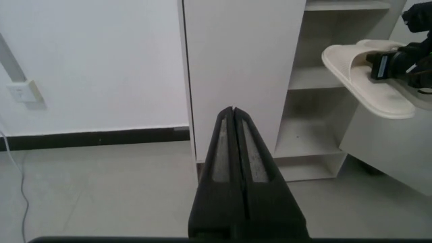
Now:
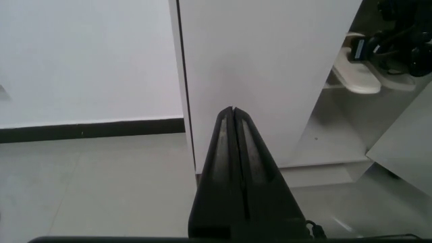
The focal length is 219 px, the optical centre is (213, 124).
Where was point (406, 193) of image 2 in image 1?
[377, 183]
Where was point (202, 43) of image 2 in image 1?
[200, 52]
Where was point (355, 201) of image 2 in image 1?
[333, 190]
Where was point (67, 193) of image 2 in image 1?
[86, 187]
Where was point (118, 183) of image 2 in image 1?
[130, 179]
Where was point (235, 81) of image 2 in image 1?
[224, 79]
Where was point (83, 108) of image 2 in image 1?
[103, 117]
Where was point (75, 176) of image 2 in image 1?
[93, 174]
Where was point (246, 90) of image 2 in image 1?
[232, 86]
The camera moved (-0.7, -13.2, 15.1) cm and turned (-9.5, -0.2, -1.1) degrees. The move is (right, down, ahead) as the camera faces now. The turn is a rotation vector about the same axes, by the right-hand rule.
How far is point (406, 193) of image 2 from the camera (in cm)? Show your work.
Same point in image 1: (377, 183)
Lens distortion: too large to triangulate
Estimated depth ≈ 73.2 cm
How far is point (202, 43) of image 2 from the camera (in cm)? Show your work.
Same point in image 1: (200, 52)
Lens distortion: small
With the camera's turn undone = (200, 52) rotated by (9.5, 0.2, 1.1) degrees = (202, 9)
Shift in y = 9 − 43 = -34 px
Pixels from centre = 9 − 124 = -115 px
Depth = (focal length × move down − pixels from centre × move ahead) / shift = (219 × (-13.2) − (-115) × 15.1) / (-34) = (-2890.8 − (-1736.5)) / (-34) = -1154.3 / (-34) = 33.9 cm
